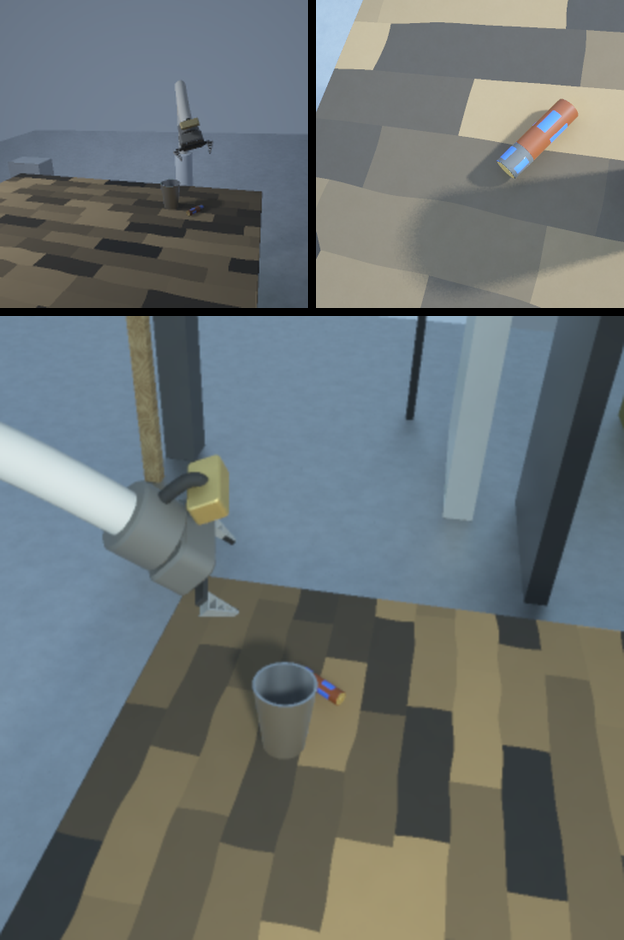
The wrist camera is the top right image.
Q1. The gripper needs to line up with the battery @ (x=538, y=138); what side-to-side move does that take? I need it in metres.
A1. 0.045 m right.

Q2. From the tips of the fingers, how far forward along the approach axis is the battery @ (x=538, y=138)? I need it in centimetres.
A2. 16.0 cm.

